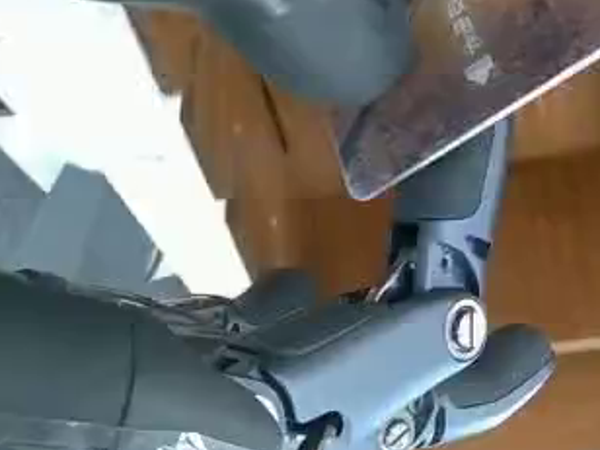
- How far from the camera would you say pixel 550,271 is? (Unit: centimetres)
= 23.8
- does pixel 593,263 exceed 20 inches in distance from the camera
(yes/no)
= No.
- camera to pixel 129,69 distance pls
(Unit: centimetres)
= 24.2
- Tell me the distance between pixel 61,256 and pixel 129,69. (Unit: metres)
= 1.167
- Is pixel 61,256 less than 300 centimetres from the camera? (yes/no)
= Yes.
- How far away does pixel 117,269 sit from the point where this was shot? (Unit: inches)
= 57.6
